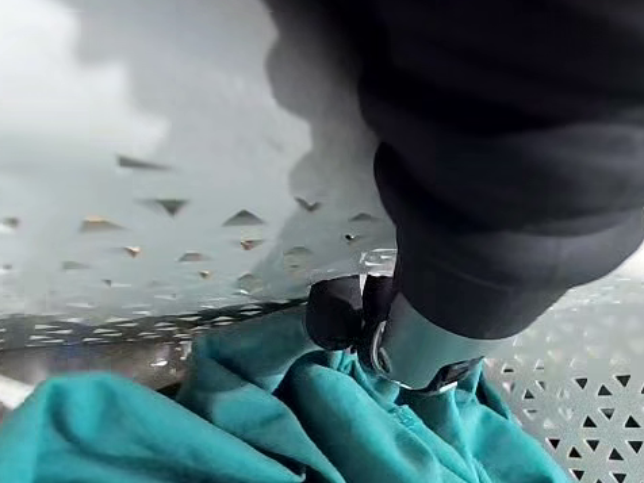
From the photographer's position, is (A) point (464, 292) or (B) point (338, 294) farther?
(B) point (338, 294)

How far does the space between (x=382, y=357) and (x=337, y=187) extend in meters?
0.046

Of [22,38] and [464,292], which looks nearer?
[22,38]

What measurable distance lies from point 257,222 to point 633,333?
190 mm

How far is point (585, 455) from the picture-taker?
184mm

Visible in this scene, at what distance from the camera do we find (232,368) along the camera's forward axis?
0.405 ft

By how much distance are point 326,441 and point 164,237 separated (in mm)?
79

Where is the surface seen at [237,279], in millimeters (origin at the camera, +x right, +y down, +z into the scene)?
(-21, 10, 104)

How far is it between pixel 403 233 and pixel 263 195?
25 mm

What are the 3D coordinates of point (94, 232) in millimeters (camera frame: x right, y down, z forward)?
(-40, -1, 76)

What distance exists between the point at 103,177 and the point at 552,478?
197 millimetres

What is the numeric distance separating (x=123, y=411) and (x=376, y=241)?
7.3 cm

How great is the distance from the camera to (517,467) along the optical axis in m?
0.162

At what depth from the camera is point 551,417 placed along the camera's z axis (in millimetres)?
197

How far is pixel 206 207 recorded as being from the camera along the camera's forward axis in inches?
2.90

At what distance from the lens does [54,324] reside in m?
0.121

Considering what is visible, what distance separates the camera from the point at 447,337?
7.6cm

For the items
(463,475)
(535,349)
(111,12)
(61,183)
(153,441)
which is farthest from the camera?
(535,349)

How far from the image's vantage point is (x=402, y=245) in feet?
0.229

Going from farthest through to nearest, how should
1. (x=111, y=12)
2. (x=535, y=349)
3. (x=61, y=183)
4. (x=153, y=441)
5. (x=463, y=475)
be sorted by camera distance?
1. (x=535, y=349)
2. (x=463, y=475)
3. (x=153, y=441)
4. (x=61, y=183)
5. (x=111, y=12)

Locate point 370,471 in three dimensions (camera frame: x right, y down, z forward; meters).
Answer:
(0.014, 0.067, 0.115)

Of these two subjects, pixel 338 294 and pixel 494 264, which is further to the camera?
pixel 338 294

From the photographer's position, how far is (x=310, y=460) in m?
0.109
